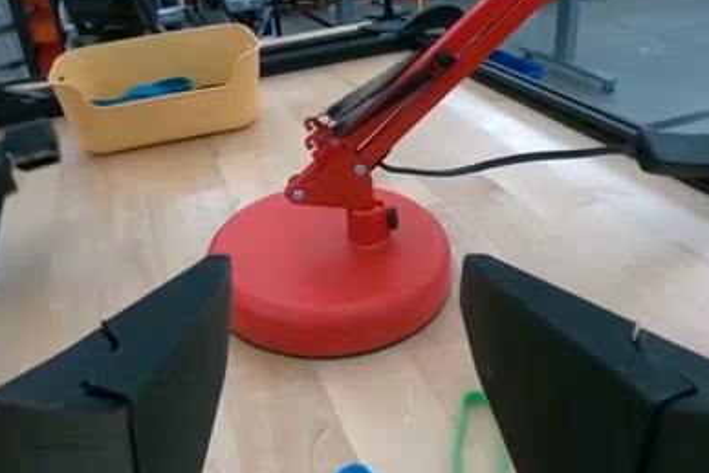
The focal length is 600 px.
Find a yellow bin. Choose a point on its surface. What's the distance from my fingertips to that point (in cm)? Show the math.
Where the fingertips would meet: pixel (344, 275), depth ~ 10.9 cm
Yellow bin: pixel (207, 54), depth ~ 67.5 cm
Ahead = object depth - fingertip depth = 67.5 - 10.9 = 56.6 cm
Right of the fingertips ~ -10.0 cm
Down from the fingertips ~ -15.5 cm
Distance = sqrt(ahead**2 + right**2 + down**2) = sqrt(56.6**2 + (-10.0)**2 + (-15.5)**2) = 59.5 cm
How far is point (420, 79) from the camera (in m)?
0.287
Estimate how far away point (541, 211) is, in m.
0.405
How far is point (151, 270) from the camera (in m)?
0.395
